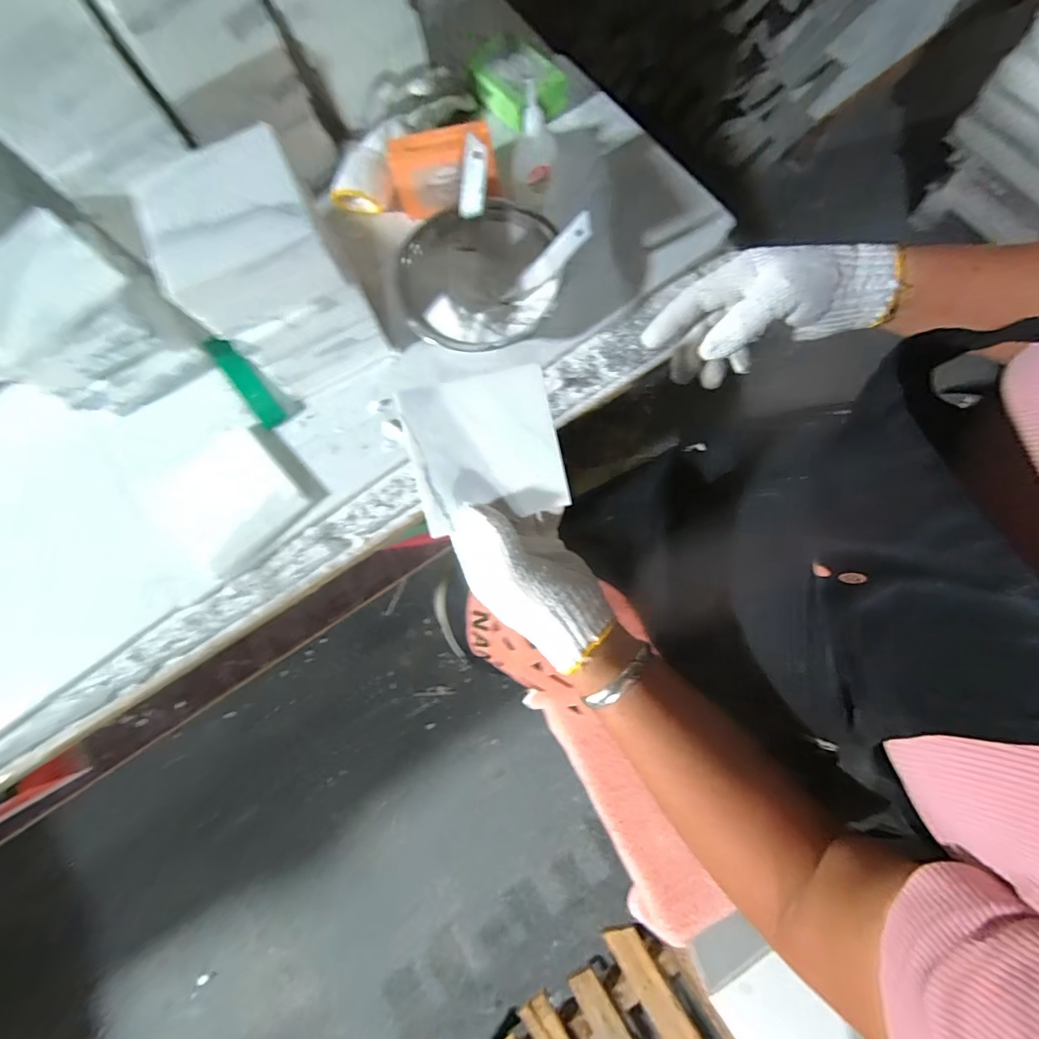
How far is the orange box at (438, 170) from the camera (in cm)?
44.1
